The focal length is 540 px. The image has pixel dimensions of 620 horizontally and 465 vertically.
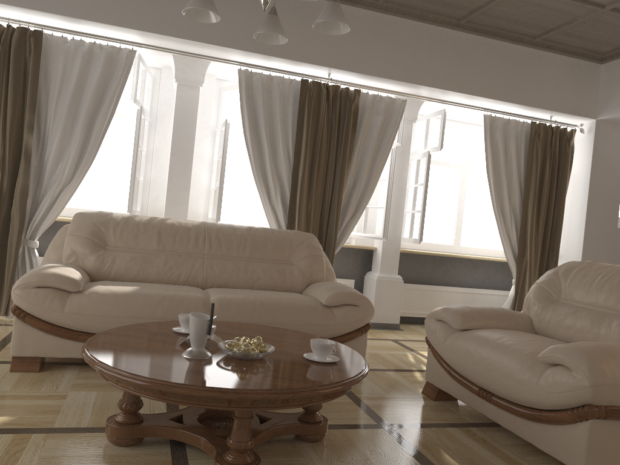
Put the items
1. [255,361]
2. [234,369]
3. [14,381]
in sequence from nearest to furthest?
[234,369]
[255,361]
[14,381]

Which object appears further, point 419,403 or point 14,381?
point 419,403

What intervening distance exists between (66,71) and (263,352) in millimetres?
3126

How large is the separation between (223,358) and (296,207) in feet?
8.53

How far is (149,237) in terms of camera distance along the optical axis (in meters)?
3.63

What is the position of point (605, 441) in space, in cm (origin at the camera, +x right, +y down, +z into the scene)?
(115, 81, 209)

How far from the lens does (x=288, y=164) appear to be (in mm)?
4666

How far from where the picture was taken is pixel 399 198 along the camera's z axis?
5.38 metres

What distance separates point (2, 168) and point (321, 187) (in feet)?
8.20

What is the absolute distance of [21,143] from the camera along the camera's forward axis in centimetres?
407

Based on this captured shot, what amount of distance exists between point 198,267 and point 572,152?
4.02m

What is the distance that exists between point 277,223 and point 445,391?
7.11 ft

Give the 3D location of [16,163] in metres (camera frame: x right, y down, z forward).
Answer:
(-2.21, -0.52, 4.05)

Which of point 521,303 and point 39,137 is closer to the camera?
point 39,137

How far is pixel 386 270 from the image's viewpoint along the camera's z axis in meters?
5.37

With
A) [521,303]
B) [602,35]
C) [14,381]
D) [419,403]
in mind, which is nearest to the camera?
[14,381]

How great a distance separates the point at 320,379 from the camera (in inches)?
75.5

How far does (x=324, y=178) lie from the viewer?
473 cm

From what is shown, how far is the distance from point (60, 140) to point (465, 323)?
324cm

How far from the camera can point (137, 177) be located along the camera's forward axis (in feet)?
15.7

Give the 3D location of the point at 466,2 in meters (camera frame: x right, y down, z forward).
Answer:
(1.29, -1.89, 4.42)

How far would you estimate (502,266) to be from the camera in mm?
6199

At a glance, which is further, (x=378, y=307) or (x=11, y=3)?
(x=378, y=307)
